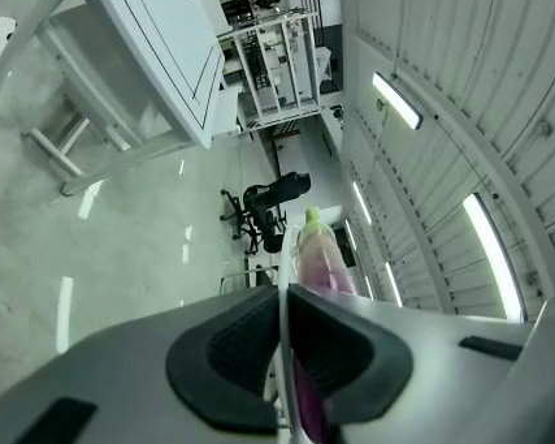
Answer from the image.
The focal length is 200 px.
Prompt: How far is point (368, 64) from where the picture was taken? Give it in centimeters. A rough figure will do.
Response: Roughly 247cm.

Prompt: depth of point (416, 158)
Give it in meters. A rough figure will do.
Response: 2.32m.

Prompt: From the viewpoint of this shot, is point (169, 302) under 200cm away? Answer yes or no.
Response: yes

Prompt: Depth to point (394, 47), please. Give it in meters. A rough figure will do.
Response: Estimated at 1.72m.

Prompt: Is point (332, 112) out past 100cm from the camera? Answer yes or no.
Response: yes

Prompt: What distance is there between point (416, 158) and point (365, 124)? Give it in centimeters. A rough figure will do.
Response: 164cm

